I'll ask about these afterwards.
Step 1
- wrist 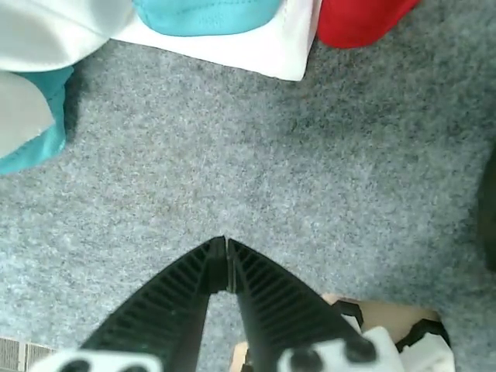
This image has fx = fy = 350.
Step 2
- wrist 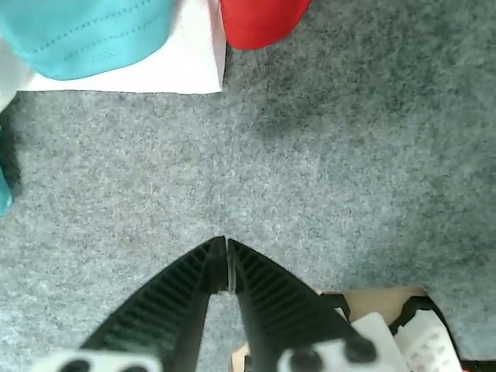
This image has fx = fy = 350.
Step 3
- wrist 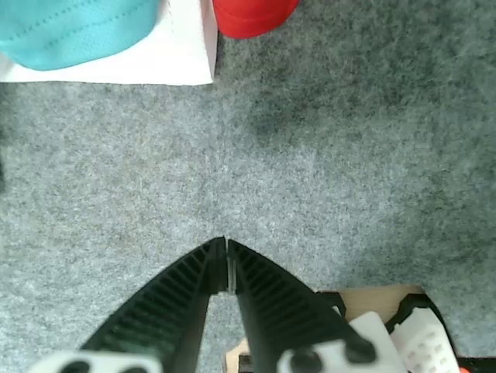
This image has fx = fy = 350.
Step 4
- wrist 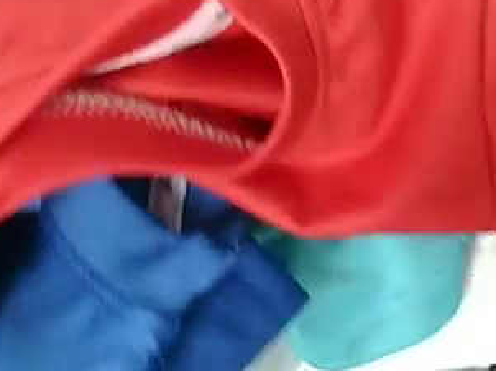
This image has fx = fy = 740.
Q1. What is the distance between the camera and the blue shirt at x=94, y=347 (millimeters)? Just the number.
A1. 166

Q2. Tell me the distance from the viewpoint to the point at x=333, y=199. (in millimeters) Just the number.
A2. 173

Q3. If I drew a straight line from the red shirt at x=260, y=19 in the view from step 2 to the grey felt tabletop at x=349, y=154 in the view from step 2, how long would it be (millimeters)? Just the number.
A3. 77

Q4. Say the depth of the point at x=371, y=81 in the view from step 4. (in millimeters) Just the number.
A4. 165

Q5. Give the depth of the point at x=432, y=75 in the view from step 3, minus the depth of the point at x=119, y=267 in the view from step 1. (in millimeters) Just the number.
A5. -49

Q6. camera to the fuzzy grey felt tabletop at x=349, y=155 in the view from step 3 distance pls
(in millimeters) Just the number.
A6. 169

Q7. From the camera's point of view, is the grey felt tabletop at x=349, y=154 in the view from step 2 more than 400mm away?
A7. no

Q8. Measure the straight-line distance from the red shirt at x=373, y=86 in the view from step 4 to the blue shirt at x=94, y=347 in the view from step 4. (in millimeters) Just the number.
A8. 84

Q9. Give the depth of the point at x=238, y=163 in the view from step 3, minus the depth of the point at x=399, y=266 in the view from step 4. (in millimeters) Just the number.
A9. -35

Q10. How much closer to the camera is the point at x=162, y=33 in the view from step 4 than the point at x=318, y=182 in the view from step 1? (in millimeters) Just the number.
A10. 29

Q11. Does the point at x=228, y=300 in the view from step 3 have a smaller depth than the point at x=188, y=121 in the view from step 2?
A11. no

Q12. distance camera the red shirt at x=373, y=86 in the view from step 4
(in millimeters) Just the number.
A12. 165

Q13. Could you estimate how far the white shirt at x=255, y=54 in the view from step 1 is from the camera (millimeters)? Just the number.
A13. 149

